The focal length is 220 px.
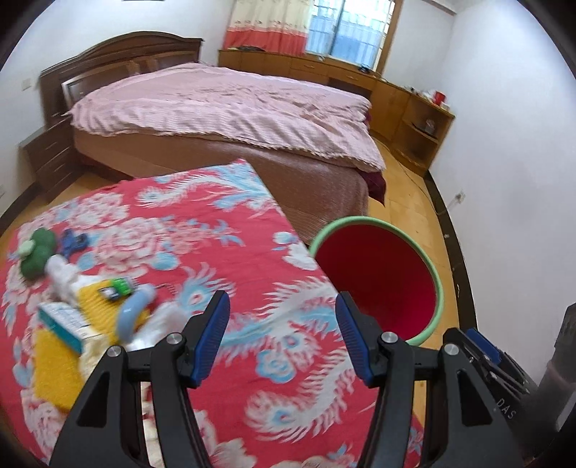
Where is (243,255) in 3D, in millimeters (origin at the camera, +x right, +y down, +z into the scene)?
(-52, 21, 269)

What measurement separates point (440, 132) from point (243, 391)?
8.400ft

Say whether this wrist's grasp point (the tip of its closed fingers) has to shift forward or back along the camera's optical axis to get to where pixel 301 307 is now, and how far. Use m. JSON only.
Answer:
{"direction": "forward", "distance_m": 0.104}

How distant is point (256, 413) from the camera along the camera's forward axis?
15.1 centimetres

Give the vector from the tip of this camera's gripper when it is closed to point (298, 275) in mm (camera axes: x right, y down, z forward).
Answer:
(16, 10, 133)

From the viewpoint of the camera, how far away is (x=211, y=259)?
256mm

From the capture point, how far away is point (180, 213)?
11.78 inches

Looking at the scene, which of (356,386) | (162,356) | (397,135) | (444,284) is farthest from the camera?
(397,135)

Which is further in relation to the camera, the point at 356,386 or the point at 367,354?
the point at 356,386

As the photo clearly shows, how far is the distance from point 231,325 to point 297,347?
0.070m

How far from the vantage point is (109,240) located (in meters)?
0.241

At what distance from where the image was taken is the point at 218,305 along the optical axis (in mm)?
102

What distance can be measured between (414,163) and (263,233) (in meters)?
2.365

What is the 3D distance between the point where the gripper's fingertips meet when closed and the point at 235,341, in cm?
10.5

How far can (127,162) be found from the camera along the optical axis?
0.885 metres

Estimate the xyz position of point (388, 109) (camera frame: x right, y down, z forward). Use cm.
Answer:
(125.9, -156.6, 215.9)

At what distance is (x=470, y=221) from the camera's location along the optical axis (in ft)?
3.519

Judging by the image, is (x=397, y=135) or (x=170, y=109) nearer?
(x=170, y=109)

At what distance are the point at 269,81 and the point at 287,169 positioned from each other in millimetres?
1378

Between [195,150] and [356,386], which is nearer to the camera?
[356,386]

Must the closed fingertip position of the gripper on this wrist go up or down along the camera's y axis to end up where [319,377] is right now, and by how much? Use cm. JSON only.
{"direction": "down", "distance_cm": 10.1}

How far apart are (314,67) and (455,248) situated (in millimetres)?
2635

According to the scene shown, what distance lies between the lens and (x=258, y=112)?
770 mm

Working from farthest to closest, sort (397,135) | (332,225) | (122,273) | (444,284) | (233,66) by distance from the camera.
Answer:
(233,66), (397,135), (444,284), (332,225), (122,273)

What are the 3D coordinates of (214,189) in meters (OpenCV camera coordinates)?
(-0.119, -0.082, 0.349)

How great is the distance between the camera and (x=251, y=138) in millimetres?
708

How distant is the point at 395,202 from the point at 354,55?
2.572m
